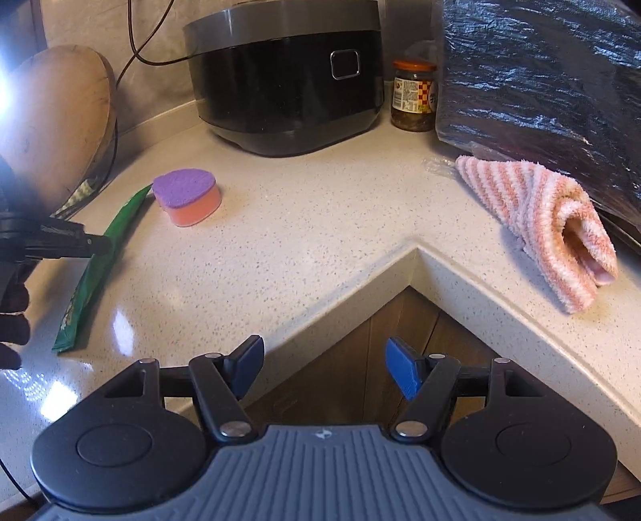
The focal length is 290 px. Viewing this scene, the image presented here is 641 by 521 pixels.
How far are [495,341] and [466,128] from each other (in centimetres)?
24.5

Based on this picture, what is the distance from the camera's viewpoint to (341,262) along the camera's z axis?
253 millimetres

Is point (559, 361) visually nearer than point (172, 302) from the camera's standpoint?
Yes

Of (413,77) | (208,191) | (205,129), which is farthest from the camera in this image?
(205,129)

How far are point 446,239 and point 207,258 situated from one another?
0.737ft

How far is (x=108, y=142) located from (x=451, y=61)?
565 mm

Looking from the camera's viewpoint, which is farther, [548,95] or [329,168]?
[329,168]

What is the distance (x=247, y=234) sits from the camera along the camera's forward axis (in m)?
0.29

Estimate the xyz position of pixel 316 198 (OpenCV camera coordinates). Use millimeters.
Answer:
(-6, -80, 323)

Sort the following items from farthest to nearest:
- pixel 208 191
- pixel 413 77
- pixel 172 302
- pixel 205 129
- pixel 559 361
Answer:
pixel 205 129 → pixel 413 77 → pixel 208 191 → pixel 172 302 → pixel 559 361

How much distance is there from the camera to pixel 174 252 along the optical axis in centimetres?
28.3

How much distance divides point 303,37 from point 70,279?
1.342 ft

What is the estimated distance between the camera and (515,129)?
0.25 m

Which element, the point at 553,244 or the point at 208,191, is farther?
the point at 208,191

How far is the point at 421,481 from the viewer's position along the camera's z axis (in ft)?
0.14

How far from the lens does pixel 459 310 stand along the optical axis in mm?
246

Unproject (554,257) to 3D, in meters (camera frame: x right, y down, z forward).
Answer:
(0.181, -0.010, 0.181)

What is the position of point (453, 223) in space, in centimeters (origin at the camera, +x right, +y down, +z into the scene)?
(13.1, -4.7, 27.6)

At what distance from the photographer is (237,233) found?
29.3 cm

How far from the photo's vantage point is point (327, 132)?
0.39 metres

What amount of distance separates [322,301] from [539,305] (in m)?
0.18

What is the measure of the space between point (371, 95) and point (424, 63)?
110 mm

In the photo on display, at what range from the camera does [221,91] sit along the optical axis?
364 millimetres
